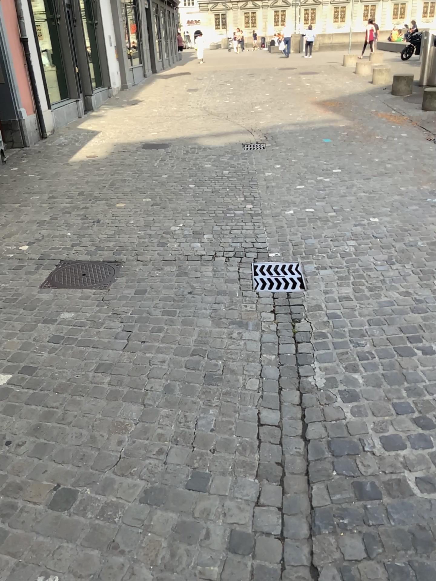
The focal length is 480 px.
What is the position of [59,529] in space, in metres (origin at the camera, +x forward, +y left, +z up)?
(1.73, 0.57, -0.88)

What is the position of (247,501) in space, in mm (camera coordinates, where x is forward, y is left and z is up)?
(1816, -115, -821)

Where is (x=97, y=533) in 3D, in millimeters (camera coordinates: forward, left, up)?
(1708, 424, -884)

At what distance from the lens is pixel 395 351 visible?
8.54ft

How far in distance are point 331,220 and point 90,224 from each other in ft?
7.57

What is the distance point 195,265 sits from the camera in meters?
3.80

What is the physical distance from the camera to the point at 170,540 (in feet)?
5.51

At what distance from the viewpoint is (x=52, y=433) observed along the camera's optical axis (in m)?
2.15

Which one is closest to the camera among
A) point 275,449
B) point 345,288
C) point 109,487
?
point 109,487

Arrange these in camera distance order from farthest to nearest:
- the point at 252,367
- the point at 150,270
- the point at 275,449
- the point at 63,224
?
the point at 63,224, the point at 150,270, the point at 252,367, the point at 275,449

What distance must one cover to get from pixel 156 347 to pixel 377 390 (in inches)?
47.9

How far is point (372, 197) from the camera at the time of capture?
4969 millimetres

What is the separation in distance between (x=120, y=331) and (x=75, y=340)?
0.27m

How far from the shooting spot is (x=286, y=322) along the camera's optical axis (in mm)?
2984

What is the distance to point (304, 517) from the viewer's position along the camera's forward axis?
1.74 metres

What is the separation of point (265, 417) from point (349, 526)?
64 centimetres

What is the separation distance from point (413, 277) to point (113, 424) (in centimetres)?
230

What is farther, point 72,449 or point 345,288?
point 345,288

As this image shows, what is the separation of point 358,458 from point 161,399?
950mm

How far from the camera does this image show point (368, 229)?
426 centimetres

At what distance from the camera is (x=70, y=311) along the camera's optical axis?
10.4ft

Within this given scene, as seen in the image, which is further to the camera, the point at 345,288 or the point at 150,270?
the point at 150,270

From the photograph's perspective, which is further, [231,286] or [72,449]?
[231,286]
